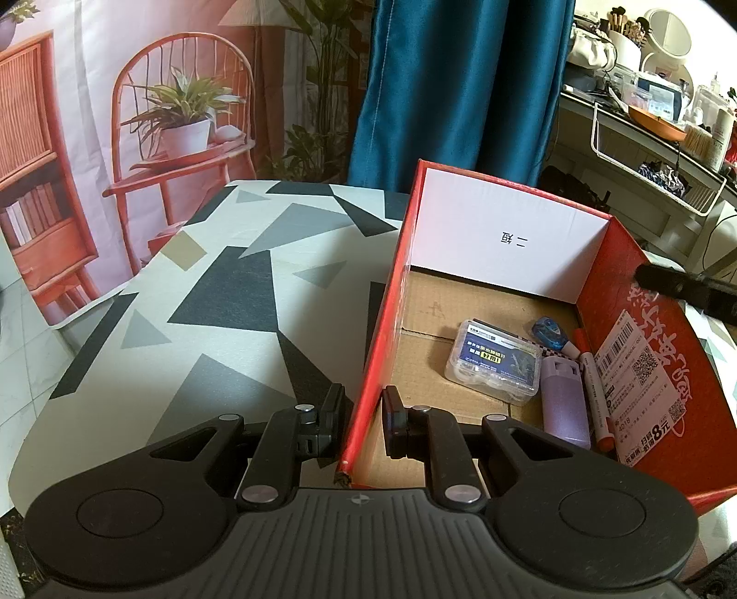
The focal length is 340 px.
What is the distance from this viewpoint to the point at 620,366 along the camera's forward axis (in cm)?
24.0

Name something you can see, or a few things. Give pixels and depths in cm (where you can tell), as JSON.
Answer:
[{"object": "cluttered shelf", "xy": [645, 115]}, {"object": "red cardboard box", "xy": [645, 322], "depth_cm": 21.6}, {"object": "purple case", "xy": [564, 406], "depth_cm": 23.2}, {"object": "blue curtain", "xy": [460, 92], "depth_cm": 43.2}, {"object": "clear plastic case", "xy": [493, 363]}, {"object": "blue correction tape", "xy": [550, 332], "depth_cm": 30.7}]

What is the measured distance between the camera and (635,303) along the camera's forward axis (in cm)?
23.7

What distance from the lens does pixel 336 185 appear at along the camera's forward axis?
0.558 m

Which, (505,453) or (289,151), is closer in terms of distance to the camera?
(505,453)

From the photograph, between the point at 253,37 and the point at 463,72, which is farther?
the point at 253,37

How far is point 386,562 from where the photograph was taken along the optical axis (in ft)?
0.142

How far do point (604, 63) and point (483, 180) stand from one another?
67.8cm

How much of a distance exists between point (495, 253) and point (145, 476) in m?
0.359

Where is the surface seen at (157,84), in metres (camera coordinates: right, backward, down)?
(-0.490, -0.571, -0.542)

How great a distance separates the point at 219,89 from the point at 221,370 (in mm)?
824

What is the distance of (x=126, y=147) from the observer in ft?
1.985

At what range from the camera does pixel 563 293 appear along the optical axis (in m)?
0.354

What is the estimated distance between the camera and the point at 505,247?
1.119 feet

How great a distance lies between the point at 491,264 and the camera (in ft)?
1.163

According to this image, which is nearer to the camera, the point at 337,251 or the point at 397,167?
the point at 337,251

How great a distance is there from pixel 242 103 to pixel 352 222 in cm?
65.3

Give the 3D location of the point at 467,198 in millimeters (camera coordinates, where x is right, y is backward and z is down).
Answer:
(104, -323, -115)
